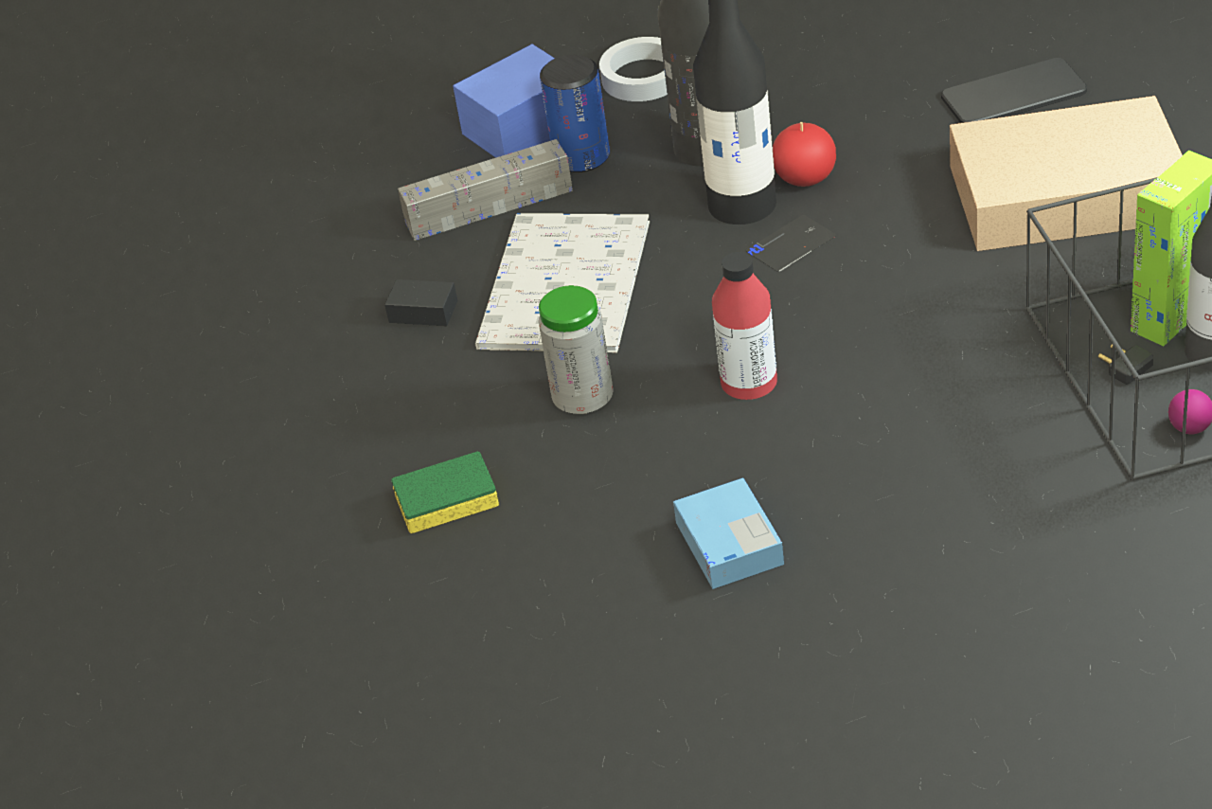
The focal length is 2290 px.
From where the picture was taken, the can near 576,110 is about 8.4 ft away.
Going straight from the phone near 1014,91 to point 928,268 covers 1.1 ft.
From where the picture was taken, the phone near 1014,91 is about 8.6 ft away.
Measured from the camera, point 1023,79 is 8.7 ft away.
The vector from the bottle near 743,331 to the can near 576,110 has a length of 1.4 ft.
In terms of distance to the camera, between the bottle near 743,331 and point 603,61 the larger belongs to point 603,61.
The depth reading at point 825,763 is 6.4 ft.
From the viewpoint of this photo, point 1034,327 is 7.6 ft away.
